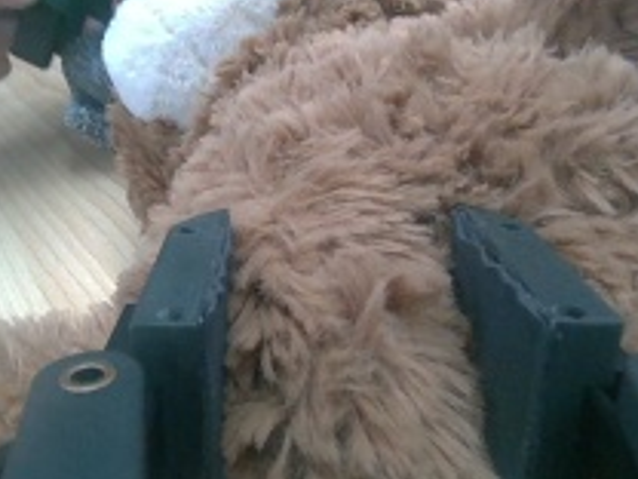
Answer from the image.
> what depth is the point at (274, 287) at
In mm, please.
92 mm
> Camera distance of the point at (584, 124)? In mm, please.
110 mm
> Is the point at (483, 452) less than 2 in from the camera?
no
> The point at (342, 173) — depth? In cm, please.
11.4 cm
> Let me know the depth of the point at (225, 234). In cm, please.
9.7 cm
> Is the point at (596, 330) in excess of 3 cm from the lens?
yes
